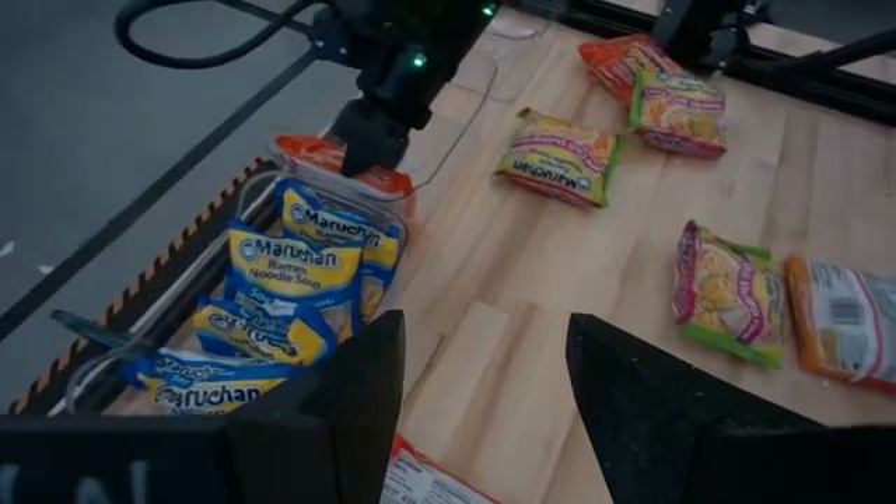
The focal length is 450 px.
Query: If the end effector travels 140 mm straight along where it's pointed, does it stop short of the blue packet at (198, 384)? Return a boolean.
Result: True
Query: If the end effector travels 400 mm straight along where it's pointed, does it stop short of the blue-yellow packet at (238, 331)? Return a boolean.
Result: False
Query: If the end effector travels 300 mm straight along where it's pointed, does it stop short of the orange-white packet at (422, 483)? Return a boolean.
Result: False
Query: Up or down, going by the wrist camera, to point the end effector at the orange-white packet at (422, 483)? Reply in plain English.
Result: To line up on the orange-white packet at (422, 483), the camera view shows the gripper should go down.
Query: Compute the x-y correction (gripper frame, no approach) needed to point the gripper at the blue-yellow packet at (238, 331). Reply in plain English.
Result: Aligning the claw with the blue-yellow packet at (238, 331) in the gripper's frame takes 182 mm to the left and 126 mm down.
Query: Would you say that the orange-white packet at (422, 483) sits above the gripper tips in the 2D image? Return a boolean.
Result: False.
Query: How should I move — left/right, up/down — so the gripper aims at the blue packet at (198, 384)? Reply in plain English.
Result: To center the blue packet at (198, 384) on the tool axis, the gripper moves 193 mm to the left and 142 mm down.
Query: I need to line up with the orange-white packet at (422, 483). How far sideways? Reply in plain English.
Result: Compared with the fingertips, the orange-white packet at (422, 483) sits off to the side by 34 mm to the left.
